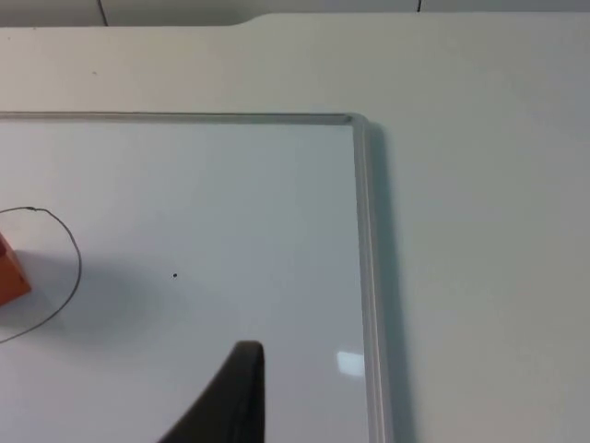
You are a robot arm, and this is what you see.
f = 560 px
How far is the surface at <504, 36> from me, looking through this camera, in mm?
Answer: about 678 millimeters
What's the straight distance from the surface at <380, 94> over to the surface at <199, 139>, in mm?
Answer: about 202 millimeters
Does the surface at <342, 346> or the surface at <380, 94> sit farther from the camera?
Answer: the surface at <380, 94>
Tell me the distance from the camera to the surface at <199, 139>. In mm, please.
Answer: about 560 millimeters
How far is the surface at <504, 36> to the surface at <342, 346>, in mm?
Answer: about 472 millimeters
